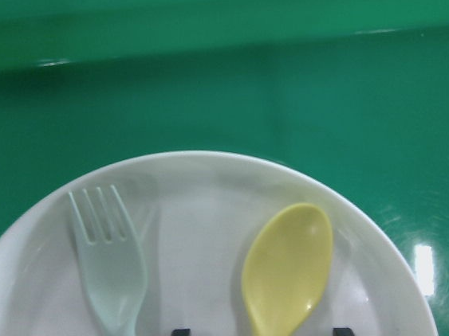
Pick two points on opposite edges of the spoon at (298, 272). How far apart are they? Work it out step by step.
Actual span ≈ 3.4 cm
Opposite edges: (244, 261), (328, 279)
Apparent span = √((328 - 244)² + (279 - 261)²) = 86 px
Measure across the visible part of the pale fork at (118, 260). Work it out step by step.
Actual span ≈ 2.5 cm
Opposite edges: (79, 267), (143, 256)
Apparent span = √((143 - 79)² + (267 - 256)²) = 65 px
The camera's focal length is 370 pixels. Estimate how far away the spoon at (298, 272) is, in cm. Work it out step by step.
Depth = focal length × actual span / apparent span = 370 × 3.4 / 86 = 14.6 cm
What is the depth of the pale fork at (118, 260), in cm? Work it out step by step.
Depth = focal length × actual span / apparent span = 370 × 2.5 / 65 = 14.2 cm
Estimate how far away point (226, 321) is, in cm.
15.3
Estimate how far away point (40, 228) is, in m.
0.141
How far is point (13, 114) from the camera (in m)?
0.152
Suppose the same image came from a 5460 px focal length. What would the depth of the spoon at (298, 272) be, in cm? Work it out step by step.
Depth = focal length × actual span / apparent span = 5460 × 3.4 / 86 = 215.9 cm
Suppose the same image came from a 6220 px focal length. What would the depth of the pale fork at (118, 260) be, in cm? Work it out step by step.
Depth = focal length × actual span / apparent span = 6220 × 2.5 / 65 = 239.2 cm
